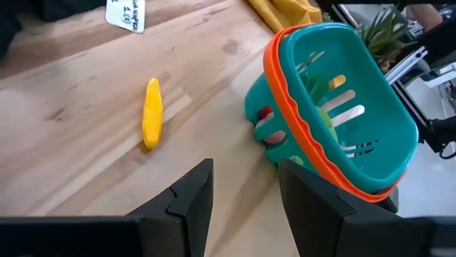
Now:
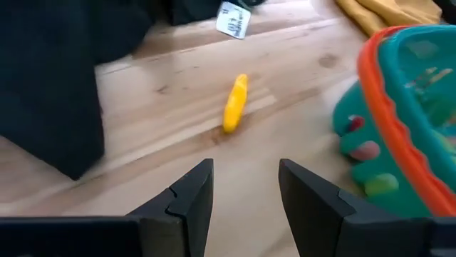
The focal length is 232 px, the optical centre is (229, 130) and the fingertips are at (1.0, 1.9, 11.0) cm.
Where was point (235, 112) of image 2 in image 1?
[155, 126]
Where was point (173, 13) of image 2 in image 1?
[43, 3]
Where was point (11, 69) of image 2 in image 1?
out of view
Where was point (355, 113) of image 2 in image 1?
[264, 104]
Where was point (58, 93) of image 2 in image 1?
out of view
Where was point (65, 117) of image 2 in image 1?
out of view
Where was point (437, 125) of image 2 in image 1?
[317, 100]
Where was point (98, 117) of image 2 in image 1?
out of view
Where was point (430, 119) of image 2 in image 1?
[313, 97]
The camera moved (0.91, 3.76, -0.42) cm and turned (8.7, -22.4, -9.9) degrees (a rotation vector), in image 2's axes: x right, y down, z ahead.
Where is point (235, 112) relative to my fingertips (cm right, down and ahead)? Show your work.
Match in image 1: (155, 126)
Lens distortion: small
Corrected for the turn = (155, 126) rotated by (-8.7, 22.4, 9.9) degrees = (246, 157)
Parallax in y = 157 - 112 = 45 px
Pixels from centre = 157 - 130 = 27 px
Depth = (focal length * move down - pixels from centre * move ahead) / parallax = (232 * 3.76 - 27 * (-0.42)) / 45 = (872.32 - (-11.34)) / 45 = 883.66 / 45 = 19.6 cm
Right of the camera = (x - centre x) * depth / focal length = (235 - 229) * 19.6 / 232 = 0.5 cm
Down from the camera = (y - centre y) * depth / focal length = (112 - 130) * 19.6 / 232 = -1.5 cm
Offset = (right, down, depth) - fingertips = (0.5, -1.5, 19.6) - (1.0, 1.9, 11.0) = (-0.5, -3.4, 8.6) cm
Would the fingertips close on that exact spot? no
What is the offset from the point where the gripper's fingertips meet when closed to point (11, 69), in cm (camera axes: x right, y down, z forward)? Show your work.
Match in image 1: out of view, so can't triangulate
Depth by eye: about 15.1 cm
Right of the camera: about -14.4 cm
Down from the camera: about -4.0 cm
Offset = (right, down, depth) - fingertips = (-14.4, -4.0, 15.1) - (1.0, 1.9, 11.0) = (-15.4, -5.9, 4.1) cm
Would the fingertips close on that exact spot? no
